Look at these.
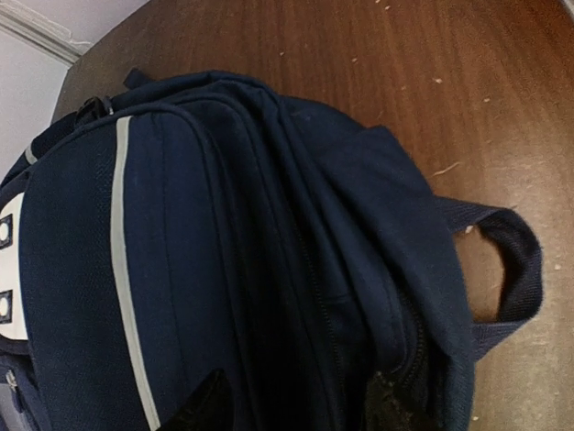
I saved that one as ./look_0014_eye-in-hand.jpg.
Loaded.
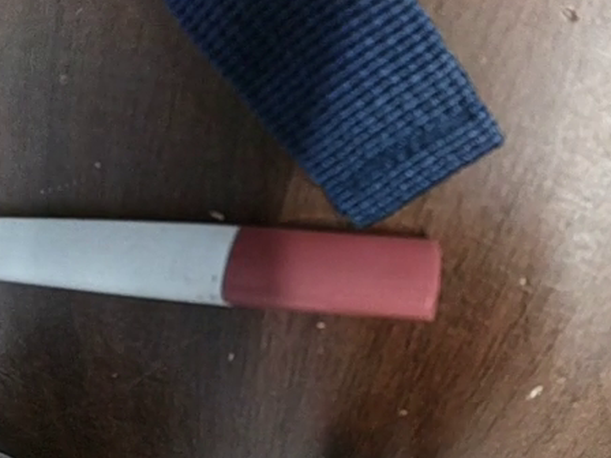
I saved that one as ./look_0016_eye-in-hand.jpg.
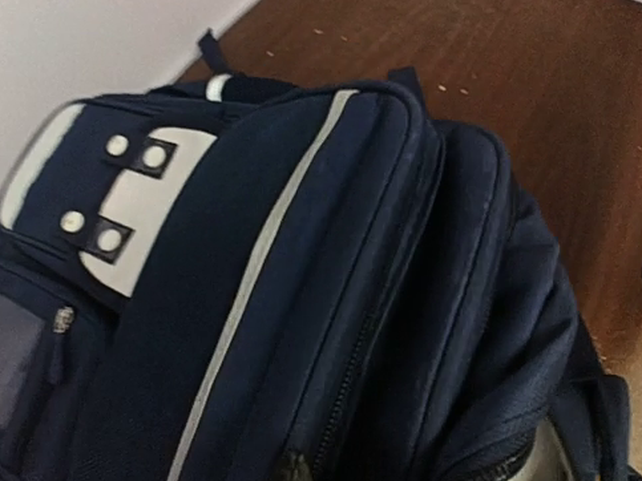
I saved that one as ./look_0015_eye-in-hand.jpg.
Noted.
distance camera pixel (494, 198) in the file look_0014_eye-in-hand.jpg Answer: about 13.6 centimetres
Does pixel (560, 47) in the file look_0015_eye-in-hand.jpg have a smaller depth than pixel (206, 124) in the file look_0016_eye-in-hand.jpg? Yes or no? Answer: no
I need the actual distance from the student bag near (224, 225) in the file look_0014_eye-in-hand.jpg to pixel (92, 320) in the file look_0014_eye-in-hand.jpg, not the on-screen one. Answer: about 8.6 centimetres
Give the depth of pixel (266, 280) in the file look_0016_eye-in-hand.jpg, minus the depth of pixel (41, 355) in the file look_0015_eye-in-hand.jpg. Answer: -16.3 centimetres
